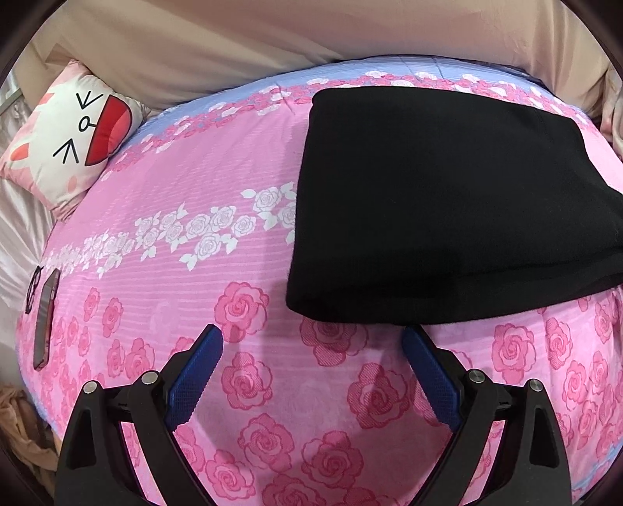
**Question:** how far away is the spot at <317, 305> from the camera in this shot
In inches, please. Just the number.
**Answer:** 3.8

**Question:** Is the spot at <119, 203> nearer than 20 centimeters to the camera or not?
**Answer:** no

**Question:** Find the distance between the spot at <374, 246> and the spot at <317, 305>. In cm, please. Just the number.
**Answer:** 3.3

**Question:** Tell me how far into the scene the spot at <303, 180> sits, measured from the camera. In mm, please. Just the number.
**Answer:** 126

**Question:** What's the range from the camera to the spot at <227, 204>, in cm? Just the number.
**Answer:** 18.4

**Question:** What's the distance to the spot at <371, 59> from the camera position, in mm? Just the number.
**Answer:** 336

